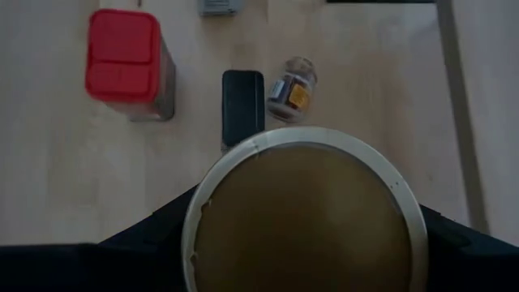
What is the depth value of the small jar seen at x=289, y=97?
243 mm.
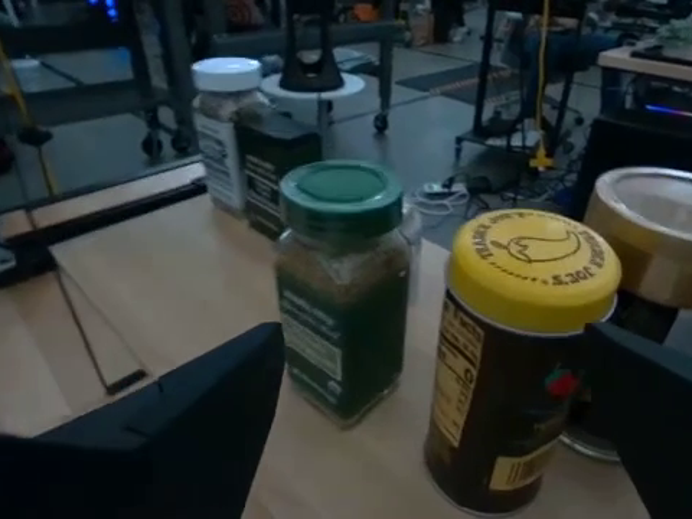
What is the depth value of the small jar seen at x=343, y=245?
166 mm.
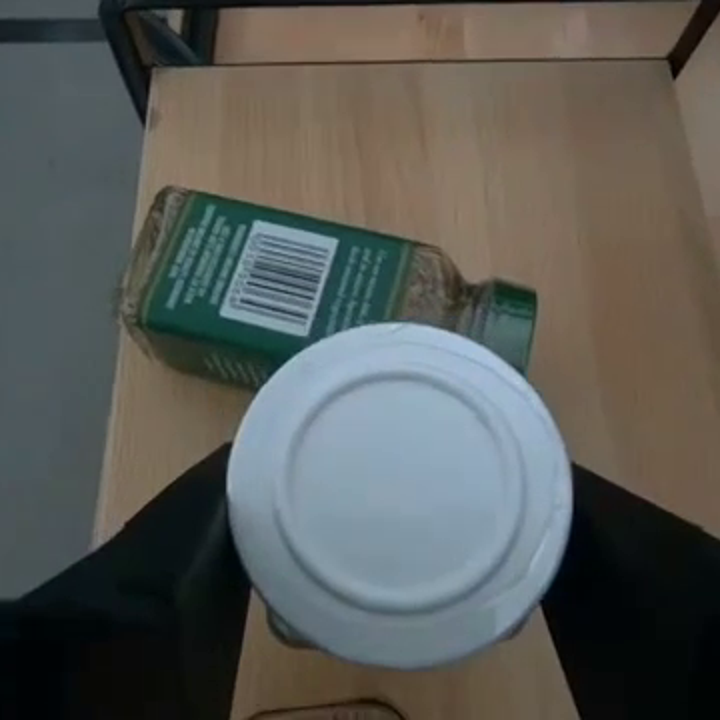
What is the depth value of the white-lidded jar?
81 mm.
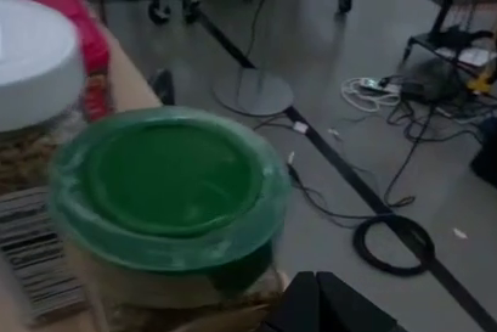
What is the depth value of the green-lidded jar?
84 mm.
